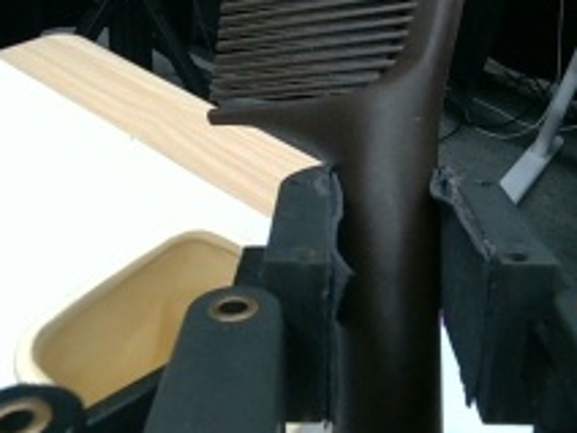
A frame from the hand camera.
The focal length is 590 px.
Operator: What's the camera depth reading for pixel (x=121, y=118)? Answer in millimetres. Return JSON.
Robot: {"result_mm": 475}
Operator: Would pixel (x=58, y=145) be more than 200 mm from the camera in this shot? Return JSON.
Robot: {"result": true}
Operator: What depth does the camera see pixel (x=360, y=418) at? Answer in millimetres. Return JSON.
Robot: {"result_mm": 94}
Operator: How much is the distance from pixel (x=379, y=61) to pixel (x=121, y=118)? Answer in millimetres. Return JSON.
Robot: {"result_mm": 408}
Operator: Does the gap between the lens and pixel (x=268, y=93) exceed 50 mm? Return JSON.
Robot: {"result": true}
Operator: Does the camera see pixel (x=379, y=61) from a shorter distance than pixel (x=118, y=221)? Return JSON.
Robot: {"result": true}
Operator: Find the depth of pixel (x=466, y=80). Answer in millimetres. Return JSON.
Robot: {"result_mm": 1611}
